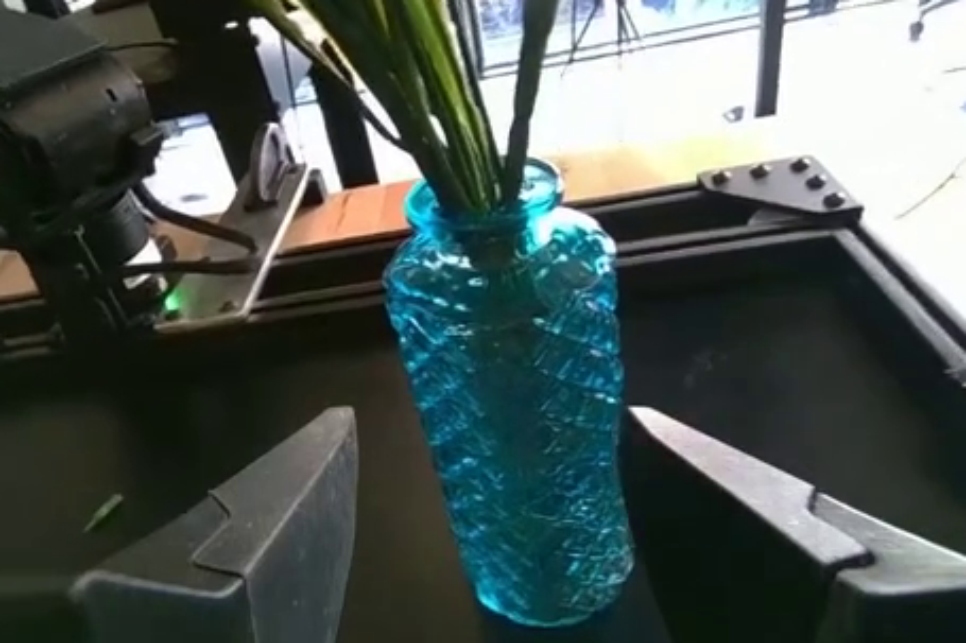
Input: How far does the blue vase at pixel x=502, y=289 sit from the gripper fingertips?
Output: 0.046 m
